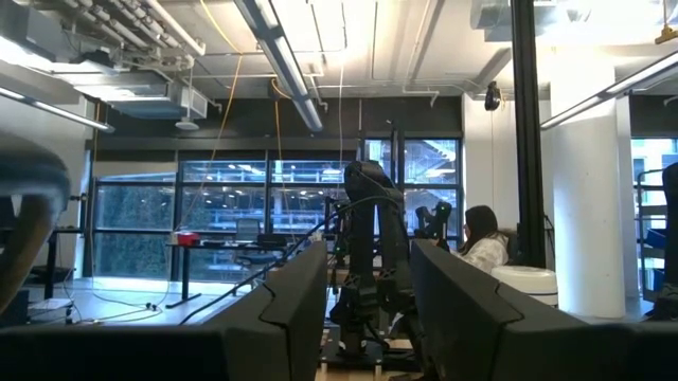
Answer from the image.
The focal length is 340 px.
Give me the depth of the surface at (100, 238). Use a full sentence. Seen from the camera, the surface at (100, 238) lies at a depth of 5.1 m.
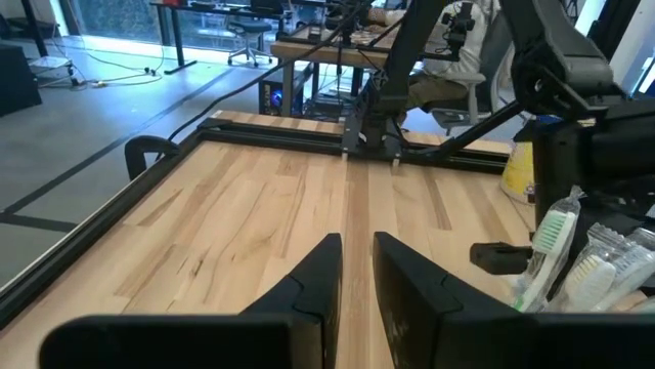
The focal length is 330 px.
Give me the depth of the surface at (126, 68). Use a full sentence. Seen from the camera, the surface at (126, 68) lies at a depth of 4.2 m.
